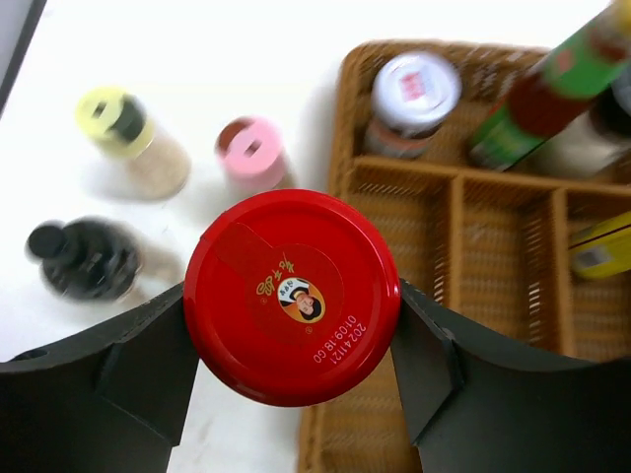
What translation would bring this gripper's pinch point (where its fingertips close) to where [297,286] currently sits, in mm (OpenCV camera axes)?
(1, -3, -32)

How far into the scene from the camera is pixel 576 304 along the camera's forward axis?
1.115 feet

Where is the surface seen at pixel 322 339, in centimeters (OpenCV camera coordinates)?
(0.4, 2.9, 11.5)

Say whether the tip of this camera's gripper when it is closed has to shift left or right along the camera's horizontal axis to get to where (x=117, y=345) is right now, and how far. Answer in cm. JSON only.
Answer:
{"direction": "left", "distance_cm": 3.6}

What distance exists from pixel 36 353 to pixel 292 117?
14.20 inches

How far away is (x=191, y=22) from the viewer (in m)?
0.436

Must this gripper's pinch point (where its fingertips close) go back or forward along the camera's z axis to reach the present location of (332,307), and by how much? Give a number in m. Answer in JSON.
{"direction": "back", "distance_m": 0.034}

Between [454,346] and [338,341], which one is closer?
[454,346]

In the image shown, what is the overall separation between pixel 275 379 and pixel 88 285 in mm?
191

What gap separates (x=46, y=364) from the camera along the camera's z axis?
0.065 metres

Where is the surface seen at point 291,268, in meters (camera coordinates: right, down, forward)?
(-0.005, 0.008, 0.118)

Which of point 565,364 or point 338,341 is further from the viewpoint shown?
point 338,341

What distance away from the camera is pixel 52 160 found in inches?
15.56

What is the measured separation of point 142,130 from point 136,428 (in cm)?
26.4

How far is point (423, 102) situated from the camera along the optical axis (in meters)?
0.287

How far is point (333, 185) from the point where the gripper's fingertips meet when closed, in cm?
18.0

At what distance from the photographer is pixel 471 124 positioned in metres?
0.386

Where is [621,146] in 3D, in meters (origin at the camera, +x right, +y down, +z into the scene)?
(0.238, -0.073, 0.289)

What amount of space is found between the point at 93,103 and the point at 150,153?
53 mm

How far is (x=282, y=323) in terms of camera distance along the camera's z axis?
0.116 meters

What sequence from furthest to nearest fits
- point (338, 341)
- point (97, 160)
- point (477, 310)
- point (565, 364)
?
point (97, 160), point (477, 310), point (338, 341), point (565, 364)

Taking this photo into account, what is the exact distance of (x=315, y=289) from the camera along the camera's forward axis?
11.7 centimetres

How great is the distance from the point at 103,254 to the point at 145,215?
5.25 inches

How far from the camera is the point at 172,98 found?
1.348ft

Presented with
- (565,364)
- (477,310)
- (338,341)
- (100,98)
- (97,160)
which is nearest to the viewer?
(565,364)

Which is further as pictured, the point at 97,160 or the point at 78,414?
the point at 97,160

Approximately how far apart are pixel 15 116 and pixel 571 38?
1.670 feet
